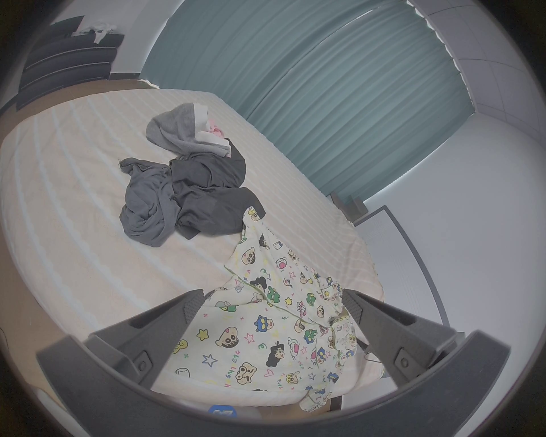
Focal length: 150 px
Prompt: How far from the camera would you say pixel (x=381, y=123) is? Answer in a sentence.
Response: The camera depth at pixel (x=381, y=123) is 1.128 m.

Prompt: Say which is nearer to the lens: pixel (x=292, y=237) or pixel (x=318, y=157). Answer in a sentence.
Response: Between pixel (x=292, y=237) and pixel (x=318, y=157), the lens is nearest to pixel (x=292, y=237).

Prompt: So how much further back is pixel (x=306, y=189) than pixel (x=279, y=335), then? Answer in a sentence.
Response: Along the depth axis, pixel (x=306, y=189) lies beyond pixel (x=279, y=335) by 0.800 m.

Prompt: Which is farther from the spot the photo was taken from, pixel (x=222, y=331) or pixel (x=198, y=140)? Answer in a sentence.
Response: Of pixel (x=222, y=331) and pixel (x=198, y=140), the more remote from the camera is pixel (x=198, y=140).

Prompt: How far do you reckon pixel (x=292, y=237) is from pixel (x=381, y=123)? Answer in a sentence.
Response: Taking depth into account, pixel (x=292, y=237) and pixel (x=381, y=123) are 1.575 m apart.

